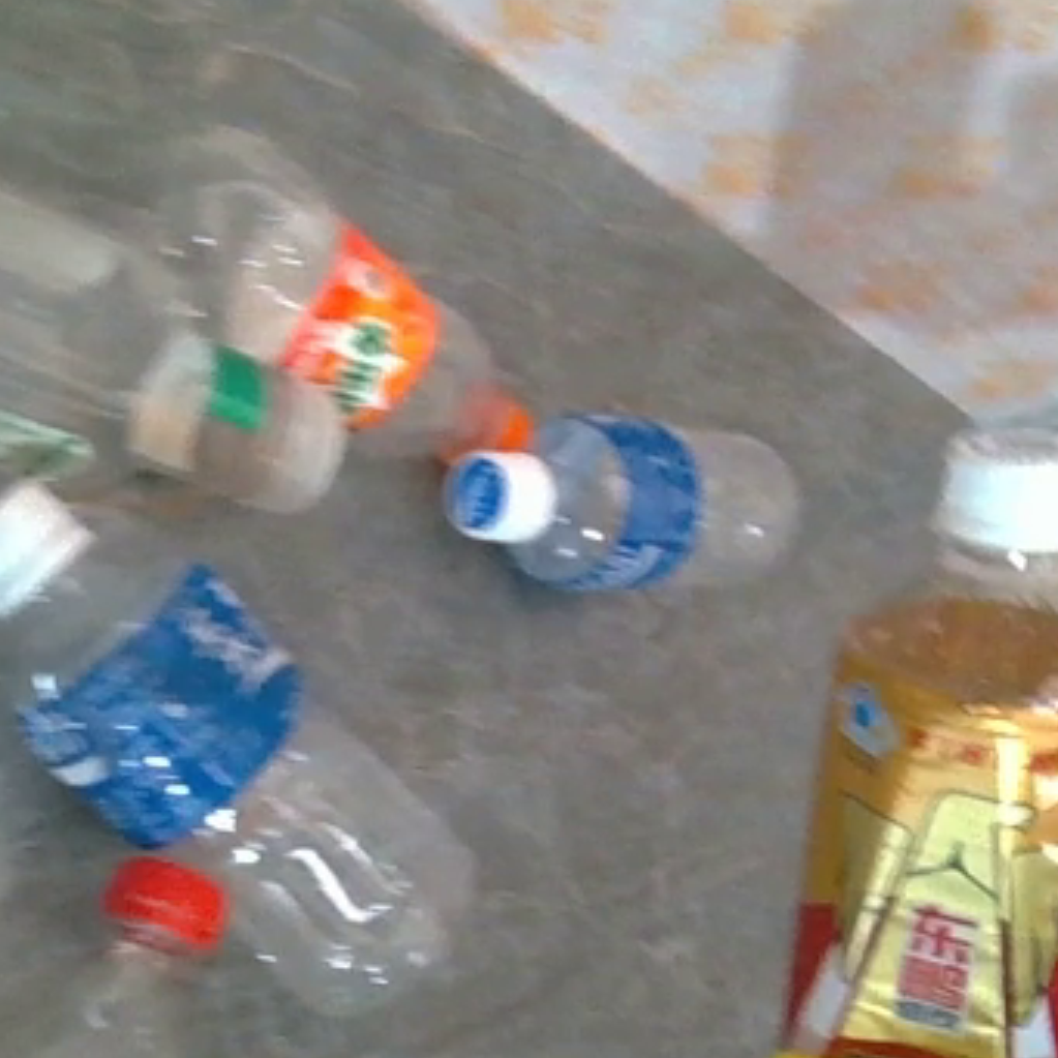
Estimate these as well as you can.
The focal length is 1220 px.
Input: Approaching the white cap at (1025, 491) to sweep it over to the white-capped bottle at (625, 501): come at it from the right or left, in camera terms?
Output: right
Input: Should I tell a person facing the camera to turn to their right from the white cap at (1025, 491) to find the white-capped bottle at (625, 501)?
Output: yes
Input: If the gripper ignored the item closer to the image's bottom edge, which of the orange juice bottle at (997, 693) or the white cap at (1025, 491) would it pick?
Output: the white cap
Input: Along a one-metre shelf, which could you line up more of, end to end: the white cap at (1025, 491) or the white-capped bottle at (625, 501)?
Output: the white cap
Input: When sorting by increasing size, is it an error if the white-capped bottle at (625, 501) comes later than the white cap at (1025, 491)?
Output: no
